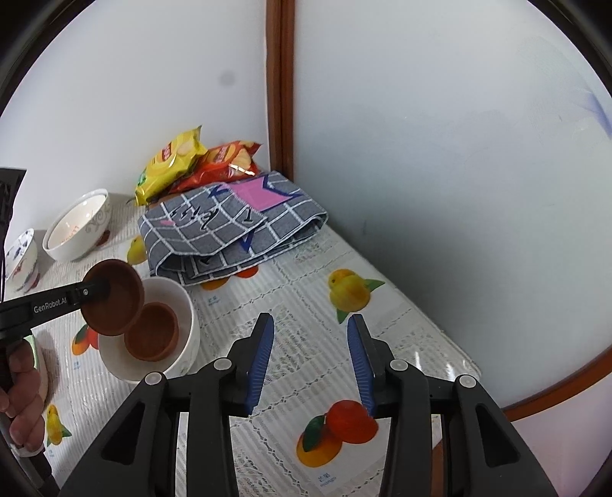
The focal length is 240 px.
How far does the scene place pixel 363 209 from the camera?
46.8 cm

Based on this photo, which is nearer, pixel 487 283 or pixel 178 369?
pixel 178 369

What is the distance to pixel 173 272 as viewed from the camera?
0.866 ft

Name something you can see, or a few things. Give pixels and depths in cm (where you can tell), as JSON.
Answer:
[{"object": "white bowl", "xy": [179, 306], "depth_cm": 21.5}, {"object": "blue-patterned bowl", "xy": [20, 254]}, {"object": "wooden corner post", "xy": [279, 83], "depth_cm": 45.3}]

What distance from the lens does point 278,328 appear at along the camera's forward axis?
253 mm

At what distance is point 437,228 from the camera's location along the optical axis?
0.331 m

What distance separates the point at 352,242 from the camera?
547mm

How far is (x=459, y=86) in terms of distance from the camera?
0.190m

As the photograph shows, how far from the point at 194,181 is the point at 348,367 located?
41.6 cm

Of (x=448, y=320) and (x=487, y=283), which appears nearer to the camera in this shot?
(x=487, y=283)

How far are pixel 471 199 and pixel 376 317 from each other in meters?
0.206

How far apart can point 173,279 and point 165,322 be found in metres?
0.065

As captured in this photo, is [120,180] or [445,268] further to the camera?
[120,180]

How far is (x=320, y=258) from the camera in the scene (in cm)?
32.7

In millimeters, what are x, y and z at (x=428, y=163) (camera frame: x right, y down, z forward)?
(173, -143, 295)

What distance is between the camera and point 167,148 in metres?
0.374

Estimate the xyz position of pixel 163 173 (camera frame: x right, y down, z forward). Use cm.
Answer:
(-27.9, -16.6, 36.2)

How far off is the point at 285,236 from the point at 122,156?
44.9 centimetres
